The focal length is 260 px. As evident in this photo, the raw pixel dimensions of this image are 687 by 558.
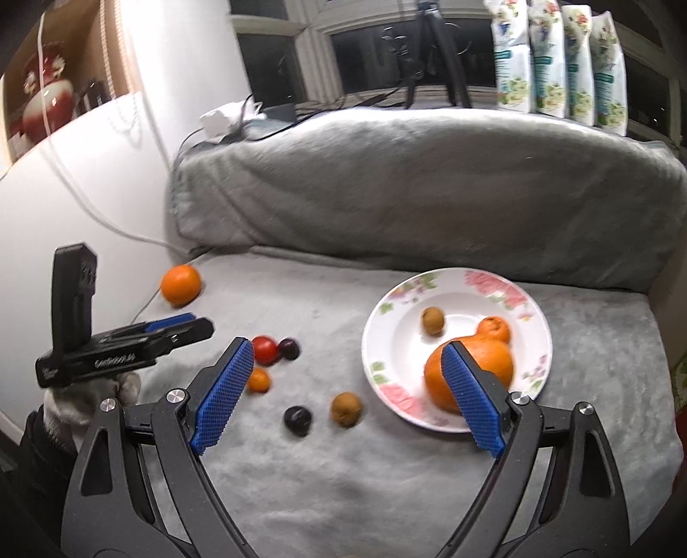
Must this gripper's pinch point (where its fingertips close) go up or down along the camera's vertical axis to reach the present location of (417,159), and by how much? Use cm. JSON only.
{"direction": "up", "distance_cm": 14.8}

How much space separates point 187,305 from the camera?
1.255 ft

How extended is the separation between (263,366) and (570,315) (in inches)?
14.12

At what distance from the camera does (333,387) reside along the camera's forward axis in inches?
9.33

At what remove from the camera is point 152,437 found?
0.053m

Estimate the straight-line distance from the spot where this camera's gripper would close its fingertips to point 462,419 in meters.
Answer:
0.122

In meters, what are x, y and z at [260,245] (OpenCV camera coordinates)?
(-0.149, -0.045, 0.449)

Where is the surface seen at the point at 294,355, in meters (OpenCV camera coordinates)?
(-0.055, 0.090, 0.269)

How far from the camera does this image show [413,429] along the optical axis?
0.188m

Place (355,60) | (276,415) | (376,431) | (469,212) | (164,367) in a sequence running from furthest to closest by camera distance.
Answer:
(355,60) → (164,367) → (469,212) → (276,415) → (376,431)

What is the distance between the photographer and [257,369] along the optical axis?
25.1cm

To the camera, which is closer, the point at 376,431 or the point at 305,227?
the point at 376,431

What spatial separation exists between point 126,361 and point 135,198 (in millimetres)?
404

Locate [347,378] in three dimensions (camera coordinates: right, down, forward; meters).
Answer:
(0.002, 0.104, 0.242)

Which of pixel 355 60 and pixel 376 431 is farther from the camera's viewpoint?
pixel 355 60

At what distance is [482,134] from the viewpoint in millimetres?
204

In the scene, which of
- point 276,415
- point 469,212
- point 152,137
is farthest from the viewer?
point 152,137

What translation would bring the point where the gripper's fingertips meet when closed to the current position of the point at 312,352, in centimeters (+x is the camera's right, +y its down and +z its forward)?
(-3.6, 5.1, 14.6)

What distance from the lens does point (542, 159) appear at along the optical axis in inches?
7.43

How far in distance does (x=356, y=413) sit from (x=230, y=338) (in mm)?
197

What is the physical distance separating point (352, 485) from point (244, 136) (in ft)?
1.428

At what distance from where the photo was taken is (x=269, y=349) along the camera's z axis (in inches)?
10.41

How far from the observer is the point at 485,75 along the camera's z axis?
2.157 feet

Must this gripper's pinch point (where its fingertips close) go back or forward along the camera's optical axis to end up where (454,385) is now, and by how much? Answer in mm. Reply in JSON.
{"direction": "back", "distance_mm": 35}

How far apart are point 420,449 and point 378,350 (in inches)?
3.90

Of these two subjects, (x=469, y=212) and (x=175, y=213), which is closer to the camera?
(x=469, y=212)

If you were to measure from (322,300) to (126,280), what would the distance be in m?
0.391
